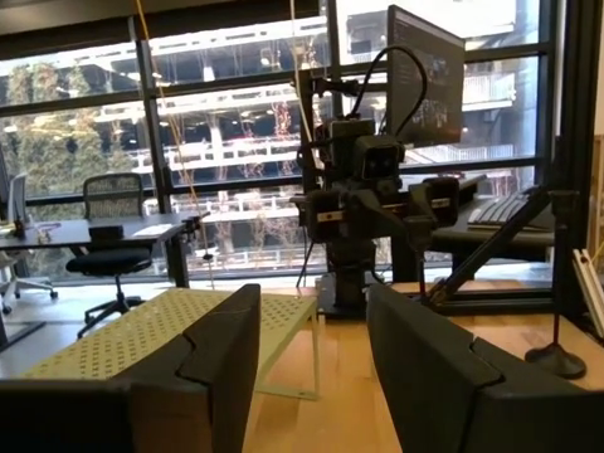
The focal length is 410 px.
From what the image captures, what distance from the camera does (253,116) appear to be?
332.8 centimetres

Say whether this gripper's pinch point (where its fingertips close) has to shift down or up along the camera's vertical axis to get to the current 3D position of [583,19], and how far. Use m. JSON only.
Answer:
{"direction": "up", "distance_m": 0.328}

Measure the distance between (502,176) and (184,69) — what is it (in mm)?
2749

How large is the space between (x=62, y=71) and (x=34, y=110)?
1.380 feet

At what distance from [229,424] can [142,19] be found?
331.2cm

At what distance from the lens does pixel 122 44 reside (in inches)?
126.47

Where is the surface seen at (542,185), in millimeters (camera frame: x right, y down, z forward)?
(398, -68, 699)

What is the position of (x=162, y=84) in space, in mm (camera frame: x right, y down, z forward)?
(-1145, -1164, 3279)

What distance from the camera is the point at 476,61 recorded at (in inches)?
128.36

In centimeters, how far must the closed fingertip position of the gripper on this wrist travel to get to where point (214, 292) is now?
44.3

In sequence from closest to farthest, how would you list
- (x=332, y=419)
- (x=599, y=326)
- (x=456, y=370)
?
(x=456, y=370)
(x=332, y=419)
(x=599, y=326)

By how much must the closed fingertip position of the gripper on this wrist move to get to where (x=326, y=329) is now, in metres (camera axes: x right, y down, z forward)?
(0.039, 0.160, 0.609)

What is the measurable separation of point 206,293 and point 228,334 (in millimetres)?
472

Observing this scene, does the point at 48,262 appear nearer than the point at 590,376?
No

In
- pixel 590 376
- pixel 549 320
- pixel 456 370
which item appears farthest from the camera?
pixel 549 320

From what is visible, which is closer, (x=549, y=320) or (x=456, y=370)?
(x=456, y=370)

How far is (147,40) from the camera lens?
3149 millimetres

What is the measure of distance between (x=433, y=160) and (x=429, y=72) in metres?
2.265

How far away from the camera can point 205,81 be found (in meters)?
3.276

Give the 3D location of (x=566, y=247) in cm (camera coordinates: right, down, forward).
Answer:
(43.5, 3.4, 69.4)

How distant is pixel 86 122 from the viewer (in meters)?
3.337

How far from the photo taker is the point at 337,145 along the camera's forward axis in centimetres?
56.1

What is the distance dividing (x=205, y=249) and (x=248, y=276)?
44.1 centimetres

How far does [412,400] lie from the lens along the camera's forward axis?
8.0cm

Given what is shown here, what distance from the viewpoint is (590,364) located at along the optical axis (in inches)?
22.38

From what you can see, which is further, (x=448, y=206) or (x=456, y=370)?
(x=448, y=206)

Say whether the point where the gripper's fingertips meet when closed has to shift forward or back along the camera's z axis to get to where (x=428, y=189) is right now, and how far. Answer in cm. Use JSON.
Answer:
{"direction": "forward", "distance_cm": 38.8}
